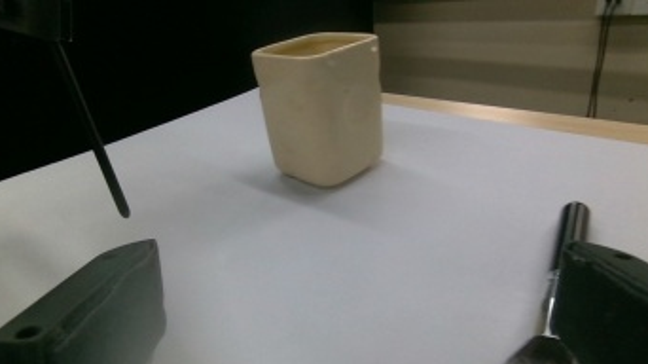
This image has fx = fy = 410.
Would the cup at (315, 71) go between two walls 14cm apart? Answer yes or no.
yes
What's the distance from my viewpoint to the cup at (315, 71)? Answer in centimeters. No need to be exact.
The depth is 29cm.
